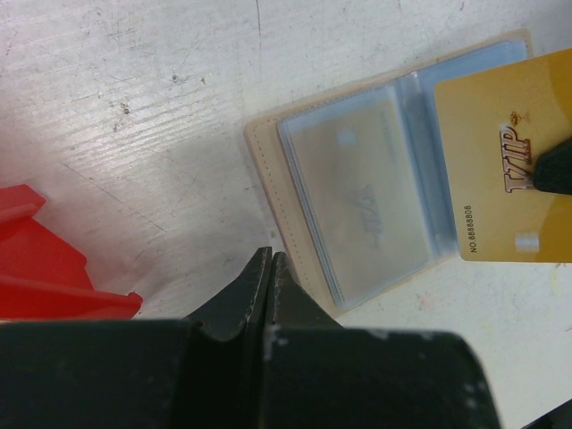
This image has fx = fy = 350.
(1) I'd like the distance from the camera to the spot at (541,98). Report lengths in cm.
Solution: 12.5
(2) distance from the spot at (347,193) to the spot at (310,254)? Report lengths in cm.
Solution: 3.5
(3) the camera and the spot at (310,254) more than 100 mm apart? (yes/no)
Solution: Yes
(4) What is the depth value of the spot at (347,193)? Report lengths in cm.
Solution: 17.2
